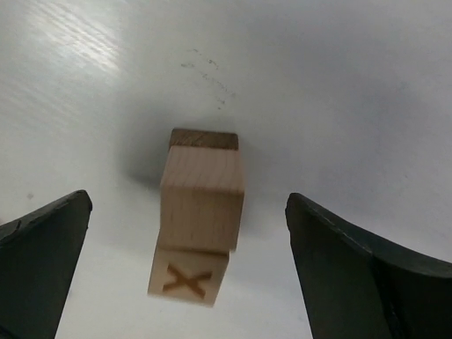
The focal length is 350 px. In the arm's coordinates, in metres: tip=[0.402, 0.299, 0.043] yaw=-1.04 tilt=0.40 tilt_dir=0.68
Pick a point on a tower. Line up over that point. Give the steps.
Tower: at (200, 198)
Going straight down, the gripper lands at: (186, 199)
Error right in the image: about 0.007 m
Error up in the image: about 0.017 m
Image right, in the arm's axes = (cos(yaw), sin(yaw)) = (cos(-1.04), sin(-1.04)) = (0.506, -0.862)
Image up, in the arm's axes = (-sin(yaw), cos(yaw)) = (0.862, 0.506)
Move = error right * image right + error up * image up = 0.007 * (0.506, -0.862) + 0.017 * (0.862, 0.506) = (0.018, 0.003) m
Goal = tip + move = (0.402, 0.299) + (0.018, 0.003) = (0.420, 0.302) m
Distance to move = sqrt(0.018^2 + 0.003^2) = 0.018 m
Lined up already (within 0.02 m)? 0.018 < 0.02, so yes
